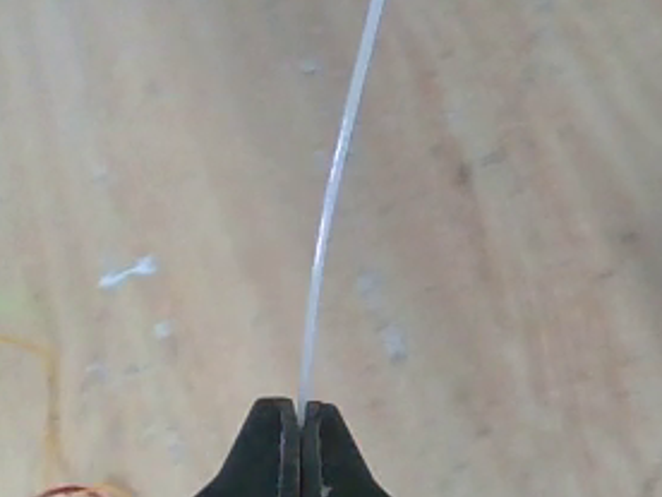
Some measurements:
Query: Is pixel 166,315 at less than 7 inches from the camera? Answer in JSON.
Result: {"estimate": false}
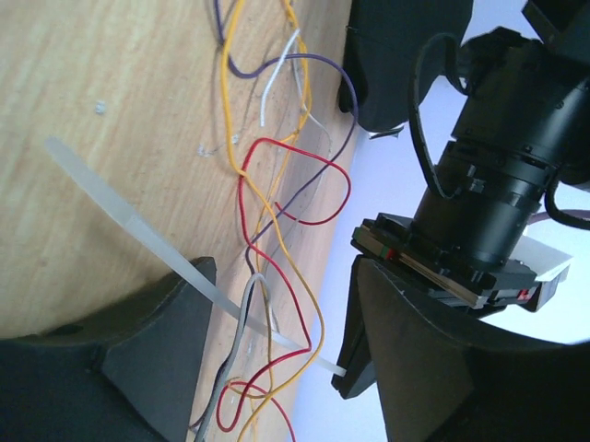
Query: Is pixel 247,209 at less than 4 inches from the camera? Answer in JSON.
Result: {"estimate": false}
